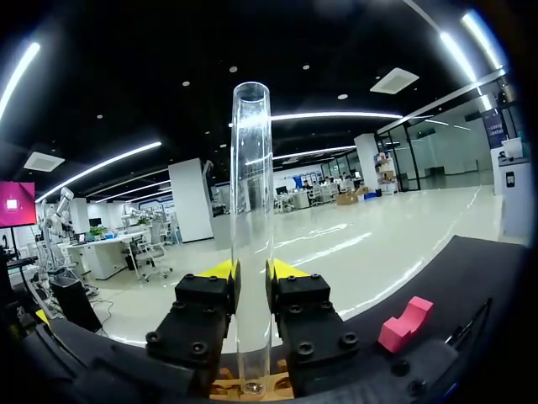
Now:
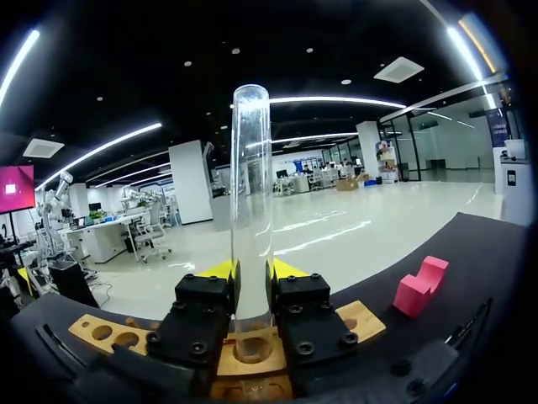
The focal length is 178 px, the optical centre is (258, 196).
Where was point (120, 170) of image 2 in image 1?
[121, 186]
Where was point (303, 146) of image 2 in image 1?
[302, 161]
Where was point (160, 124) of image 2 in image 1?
[160, 143]
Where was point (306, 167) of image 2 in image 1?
[305, 182]
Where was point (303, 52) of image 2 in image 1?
[300, 69]
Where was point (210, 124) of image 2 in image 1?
[209, 143]
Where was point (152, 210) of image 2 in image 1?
[153, 229]
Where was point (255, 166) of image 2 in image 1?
moved
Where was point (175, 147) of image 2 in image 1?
[174, 165]
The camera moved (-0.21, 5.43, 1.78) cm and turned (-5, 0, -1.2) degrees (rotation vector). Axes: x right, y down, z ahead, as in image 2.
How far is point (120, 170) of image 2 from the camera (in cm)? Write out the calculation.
Same point in image 1: (121, 186)
Lens distortion: too large to triangulate
Estimated depth ≈ 493.4 cm
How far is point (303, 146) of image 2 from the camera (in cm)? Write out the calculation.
Same point in image 1: (302, 161)
Lens distortion: small
With the camera's turn undone = (302, 161) rotated by (5, 0, 1.2) degrees = (304, 146)
Disparity in x = 304 − 303 = 1 px, too small to triangulate
Estimated depth ≈ 548.1 cm
